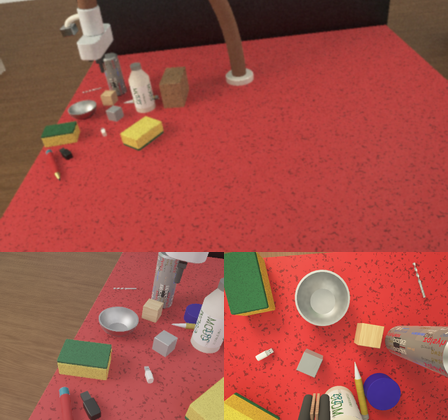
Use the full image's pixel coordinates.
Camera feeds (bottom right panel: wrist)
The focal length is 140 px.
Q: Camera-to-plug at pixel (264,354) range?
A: 0.237 meters
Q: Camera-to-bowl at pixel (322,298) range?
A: 0.247 meters
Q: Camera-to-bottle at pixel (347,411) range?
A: 0.189 meters
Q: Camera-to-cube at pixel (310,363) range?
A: 0.226 meters
